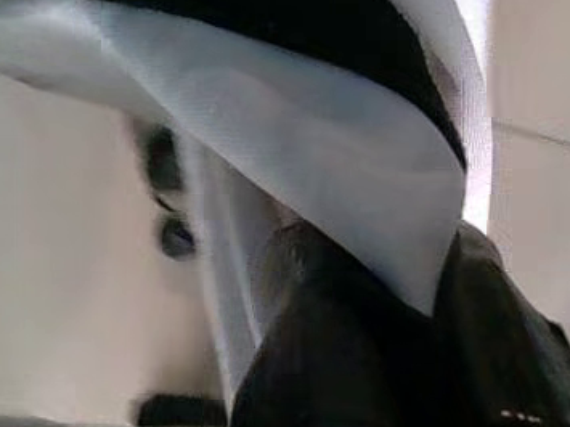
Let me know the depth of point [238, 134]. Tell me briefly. 2.6 inches or so.
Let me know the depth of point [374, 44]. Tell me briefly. Point [374, 44] sits about 2.6 inches away.
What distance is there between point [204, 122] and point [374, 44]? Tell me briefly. roughly 0.8 inches
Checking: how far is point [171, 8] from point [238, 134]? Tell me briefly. approx 0.6 inches
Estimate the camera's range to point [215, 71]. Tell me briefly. Its depth is about 2.7 inches.
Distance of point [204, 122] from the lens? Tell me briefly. 2.7 inches or so.
